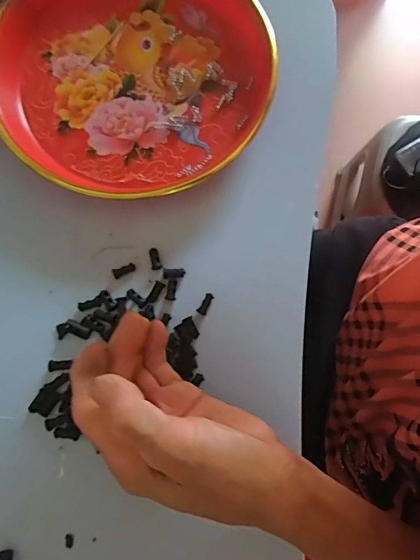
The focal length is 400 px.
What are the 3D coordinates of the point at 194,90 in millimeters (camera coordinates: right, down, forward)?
(-12, -158, 330)

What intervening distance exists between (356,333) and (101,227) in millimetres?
263

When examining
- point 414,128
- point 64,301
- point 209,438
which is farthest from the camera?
point 414,128

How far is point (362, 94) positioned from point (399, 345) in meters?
1.20

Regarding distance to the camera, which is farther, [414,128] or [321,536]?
[414,128]

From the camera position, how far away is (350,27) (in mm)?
1079

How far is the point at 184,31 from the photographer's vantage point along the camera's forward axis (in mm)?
340

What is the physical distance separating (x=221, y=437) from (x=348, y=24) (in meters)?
1.24

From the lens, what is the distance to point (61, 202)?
0.33 metres

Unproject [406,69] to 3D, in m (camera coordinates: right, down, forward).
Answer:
(0.592, -0.636, 1.122)

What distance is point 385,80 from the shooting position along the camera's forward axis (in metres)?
1.18

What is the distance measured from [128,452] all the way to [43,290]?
0.16m

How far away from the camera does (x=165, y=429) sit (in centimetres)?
20.2

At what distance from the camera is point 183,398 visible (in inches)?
9.87

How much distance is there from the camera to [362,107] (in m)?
1.29

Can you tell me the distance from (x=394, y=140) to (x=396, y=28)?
48.0 centimetres

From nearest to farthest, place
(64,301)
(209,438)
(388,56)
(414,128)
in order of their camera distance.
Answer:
(209,438)
(64,301)
(414,128)
(388,56)

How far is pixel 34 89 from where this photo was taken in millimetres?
337

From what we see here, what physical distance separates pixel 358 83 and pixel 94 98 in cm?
117.3

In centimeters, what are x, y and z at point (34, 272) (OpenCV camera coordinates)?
(-13.1, -0.6, 32.0)

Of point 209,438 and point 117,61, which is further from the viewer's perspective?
point 117,61

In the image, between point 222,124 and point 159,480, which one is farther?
point 222,124

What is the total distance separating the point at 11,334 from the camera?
0.31 m
